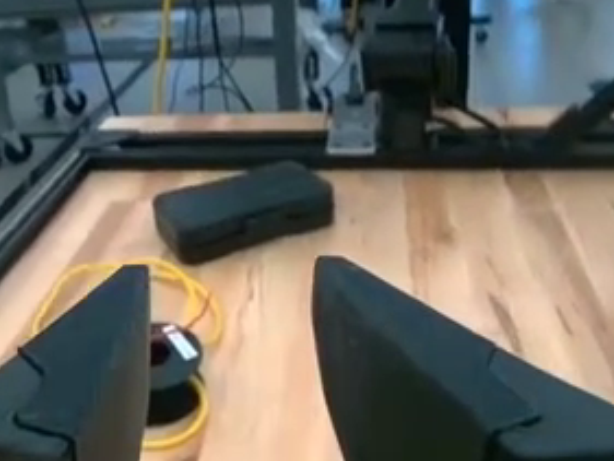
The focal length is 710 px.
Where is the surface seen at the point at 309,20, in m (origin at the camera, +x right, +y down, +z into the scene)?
(0.003, -0.758, 2.557)

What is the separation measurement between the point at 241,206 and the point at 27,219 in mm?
226

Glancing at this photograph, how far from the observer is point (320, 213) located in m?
0.68

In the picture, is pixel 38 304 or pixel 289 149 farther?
pixel 289 149

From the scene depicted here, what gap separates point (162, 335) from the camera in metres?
0.49

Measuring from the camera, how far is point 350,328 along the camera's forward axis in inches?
3.55

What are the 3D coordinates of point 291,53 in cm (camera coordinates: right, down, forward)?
(-5.7, -59.8, 239.1)

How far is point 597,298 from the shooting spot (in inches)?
23.14

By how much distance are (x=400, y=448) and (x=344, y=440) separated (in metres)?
0.02

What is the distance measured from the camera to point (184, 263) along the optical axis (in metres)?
0.64

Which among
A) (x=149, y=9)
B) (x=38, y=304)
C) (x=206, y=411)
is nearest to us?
(x=206, y=411)

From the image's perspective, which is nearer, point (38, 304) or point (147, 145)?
point (38, 304)

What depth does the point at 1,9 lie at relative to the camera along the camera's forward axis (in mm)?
2355

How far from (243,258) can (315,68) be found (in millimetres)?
2251

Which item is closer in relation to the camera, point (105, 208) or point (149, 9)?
point (105, 208)

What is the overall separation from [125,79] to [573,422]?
347.8 cm

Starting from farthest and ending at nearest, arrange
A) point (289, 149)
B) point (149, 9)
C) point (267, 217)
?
1. point (149, 9)
2. point (289, 149)
3. point (267, 217)

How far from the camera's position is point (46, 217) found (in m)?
0.71

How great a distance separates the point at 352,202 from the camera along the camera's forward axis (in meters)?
0.73

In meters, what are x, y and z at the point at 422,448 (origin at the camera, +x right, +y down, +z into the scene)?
(0.011, 0.022, 0.076)

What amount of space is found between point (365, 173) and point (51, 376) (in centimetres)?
72.5

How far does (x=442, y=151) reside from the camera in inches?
31.07

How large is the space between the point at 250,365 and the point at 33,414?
1.528 ft
